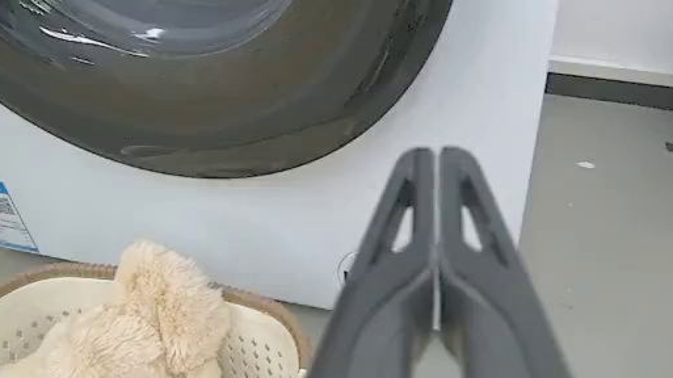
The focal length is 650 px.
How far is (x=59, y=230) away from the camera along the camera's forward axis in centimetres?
74.5

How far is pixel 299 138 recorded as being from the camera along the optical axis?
492mm

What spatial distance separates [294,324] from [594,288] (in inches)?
15.17

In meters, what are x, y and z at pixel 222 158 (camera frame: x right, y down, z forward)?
(-0.090, -0.027, 0.534)

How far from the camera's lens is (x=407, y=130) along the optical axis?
50.8cm

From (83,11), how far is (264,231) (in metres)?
0.25

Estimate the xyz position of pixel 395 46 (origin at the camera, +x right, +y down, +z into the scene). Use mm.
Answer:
(38, -94, 413)

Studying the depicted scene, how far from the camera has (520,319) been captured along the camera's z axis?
74 millimetres

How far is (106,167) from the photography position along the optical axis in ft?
2.13

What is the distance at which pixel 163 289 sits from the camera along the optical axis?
1.785 feet

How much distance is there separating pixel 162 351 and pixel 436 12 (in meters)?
0.35

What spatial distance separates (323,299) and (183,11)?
12.63 inches

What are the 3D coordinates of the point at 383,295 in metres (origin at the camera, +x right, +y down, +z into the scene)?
(0.006, 0.013, 0.081)

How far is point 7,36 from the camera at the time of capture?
54.0 centimetres

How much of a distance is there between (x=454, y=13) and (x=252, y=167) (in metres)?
0.20

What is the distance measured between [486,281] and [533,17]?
0.37 m

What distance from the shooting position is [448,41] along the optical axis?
0.44 metres

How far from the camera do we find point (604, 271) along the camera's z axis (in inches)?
29.41
